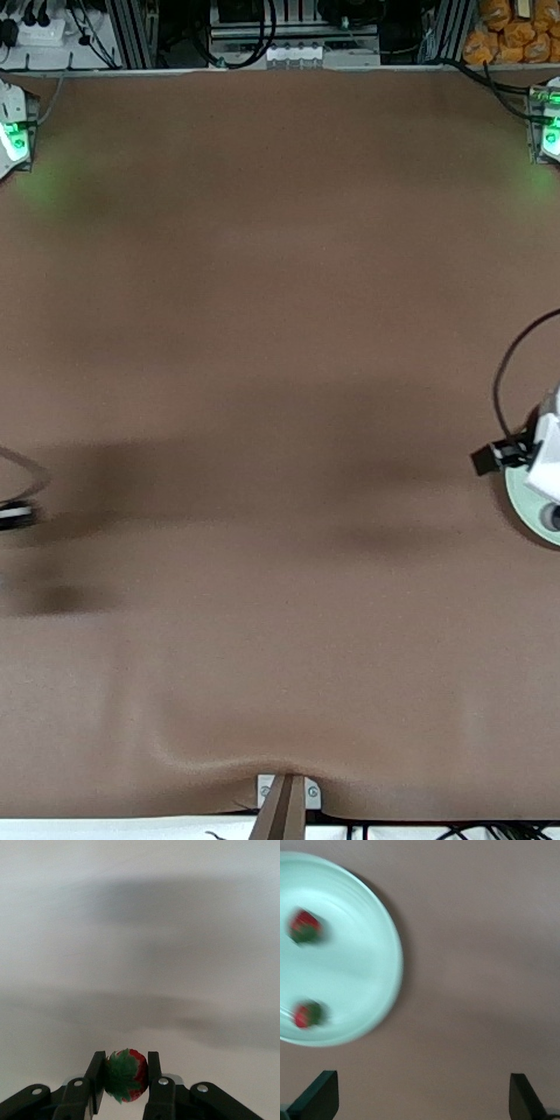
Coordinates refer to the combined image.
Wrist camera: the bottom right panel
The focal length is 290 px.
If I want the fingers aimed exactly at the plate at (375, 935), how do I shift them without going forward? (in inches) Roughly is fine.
2 inches to the left; 4 inches up
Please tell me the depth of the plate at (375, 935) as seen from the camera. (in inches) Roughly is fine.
12 inches
